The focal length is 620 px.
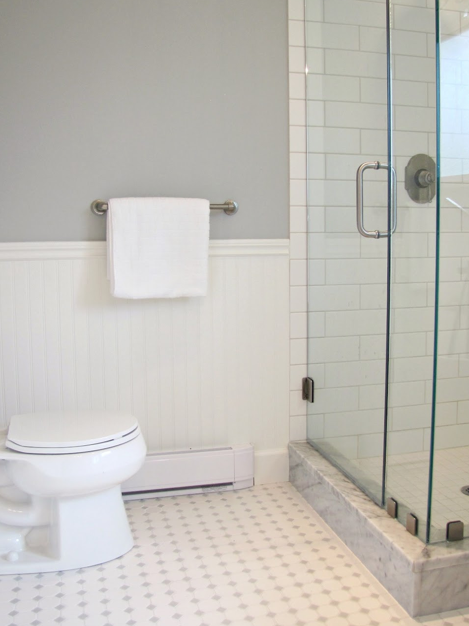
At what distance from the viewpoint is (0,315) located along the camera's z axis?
2.11 metres

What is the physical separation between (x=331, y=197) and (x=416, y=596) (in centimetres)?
126

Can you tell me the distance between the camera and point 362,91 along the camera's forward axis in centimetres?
190

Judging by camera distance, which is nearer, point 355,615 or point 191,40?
point 355,615

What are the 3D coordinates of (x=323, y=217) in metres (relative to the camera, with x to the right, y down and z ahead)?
(0.32, -0.34, 2.22)

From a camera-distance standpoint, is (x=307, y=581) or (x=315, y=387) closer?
(x=307, y=581)

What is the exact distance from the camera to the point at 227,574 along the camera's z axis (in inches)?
69.1

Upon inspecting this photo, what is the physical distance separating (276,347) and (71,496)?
943 mm

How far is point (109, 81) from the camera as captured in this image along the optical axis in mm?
2111

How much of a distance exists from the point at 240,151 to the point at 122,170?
1.43 ft

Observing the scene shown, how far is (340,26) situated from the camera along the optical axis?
2.04 m

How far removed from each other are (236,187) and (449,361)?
1.02 metres

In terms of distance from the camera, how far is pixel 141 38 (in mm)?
2122

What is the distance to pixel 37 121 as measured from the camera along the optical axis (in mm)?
2071

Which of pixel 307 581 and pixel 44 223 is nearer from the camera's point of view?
pixel 307 581

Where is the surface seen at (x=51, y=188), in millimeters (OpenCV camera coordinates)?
(-624, -424, 2107)

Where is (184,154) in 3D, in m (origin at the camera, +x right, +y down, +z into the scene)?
(-0.18, -0.57, 2.20)

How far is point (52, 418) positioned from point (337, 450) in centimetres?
96

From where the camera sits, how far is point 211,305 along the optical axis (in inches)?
90.3

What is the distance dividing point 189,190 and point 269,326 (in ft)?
1.93

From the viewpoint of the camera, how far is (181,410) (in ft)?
7.55
